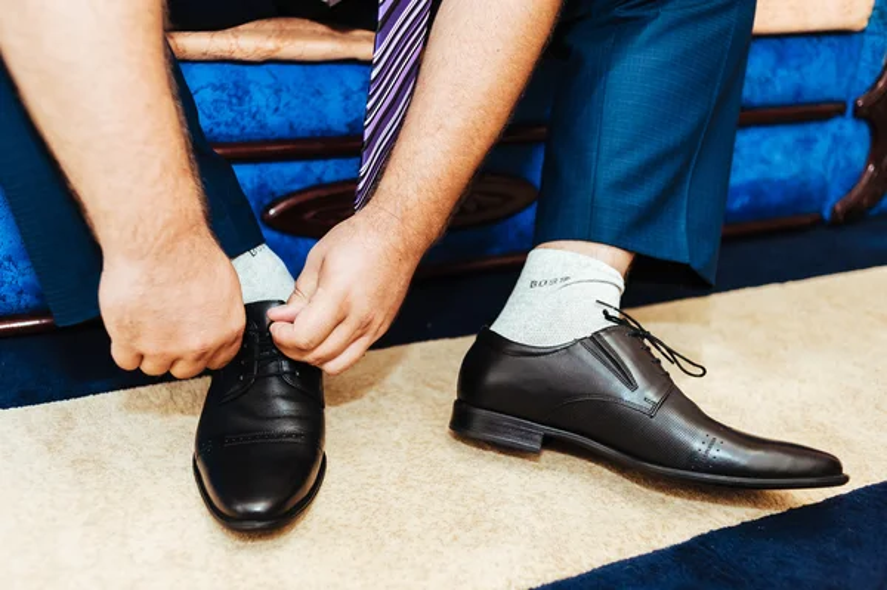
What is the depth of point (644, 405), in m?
0.71
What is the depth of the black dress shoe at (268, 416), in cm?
67.9
